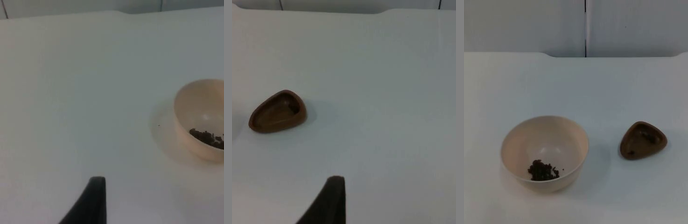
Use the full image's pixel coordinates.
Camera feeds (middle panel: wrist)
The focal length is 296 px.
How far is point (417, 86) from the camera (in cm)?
55.7
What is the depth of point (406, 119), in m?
0.505
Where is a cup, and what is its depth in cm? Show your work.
Pixel: (277, 112)
Endpoints: (248, 125), (303, 102)
Apparent size = sqrt((303 - 248)^2 + (125 - 102)^2) = 60 px
Real size ≈ 9.5 cm
Distance = focal length * real size / apparent size = 296 * 9.5 / 60 = 46.9 cm
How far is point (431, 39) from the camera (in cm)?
65.3
